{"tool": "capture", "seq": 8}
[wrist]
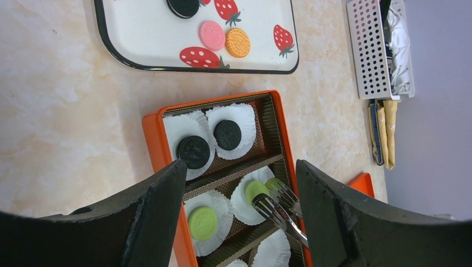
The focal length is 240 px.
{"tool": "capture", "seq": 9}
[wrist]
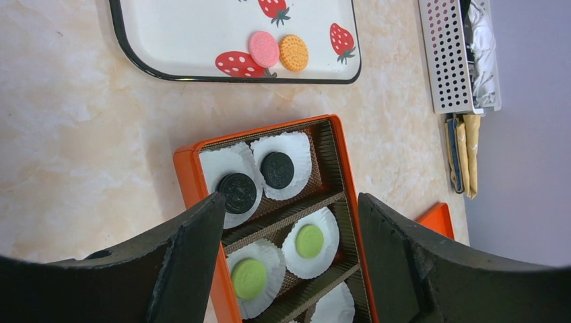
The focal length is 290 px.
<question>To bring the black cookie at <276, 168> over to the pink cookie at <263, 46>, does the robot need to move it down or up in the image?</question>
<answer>Up</answer>
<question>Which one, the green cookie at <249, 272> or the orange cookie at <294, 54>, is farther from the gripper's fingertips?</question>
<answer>The orange cookie</answer>
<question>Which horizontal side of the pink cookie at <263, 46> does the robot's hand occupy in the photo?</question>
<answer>Right</answer>
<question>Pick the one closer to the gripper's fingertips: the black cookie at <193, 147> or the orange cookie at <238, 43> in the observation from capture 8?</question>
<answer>The black cookie</answer>
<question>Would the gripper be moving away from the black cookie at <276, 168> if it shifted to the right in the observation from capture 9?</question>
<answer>Yes</answer>
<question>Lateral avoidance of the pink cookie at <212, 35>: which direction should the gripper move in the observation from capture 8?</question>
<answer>Right</answer>
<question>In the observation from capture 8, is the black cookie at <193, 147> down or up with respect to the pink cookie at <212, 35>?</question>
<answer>Down</answer>
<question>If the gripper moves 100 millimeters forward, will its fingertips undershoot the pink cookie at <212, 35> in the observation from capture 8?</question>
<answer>Yes</answer>
